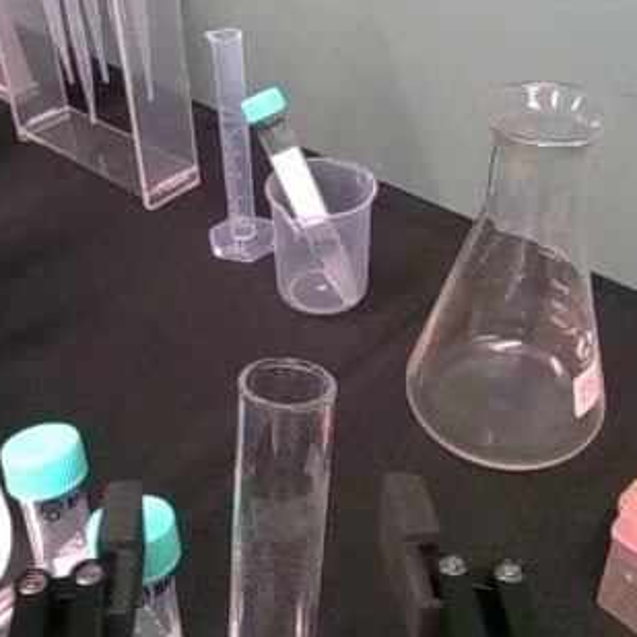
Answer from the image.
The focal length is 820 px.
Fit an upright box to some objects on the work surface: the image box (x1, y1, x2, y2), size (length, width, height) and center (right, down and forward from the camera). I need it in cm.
- glass beaker: [406, 82, 610, 470]; [6.3, 6.0, 15.5]; [7.8, -0.5, 33.6] cm

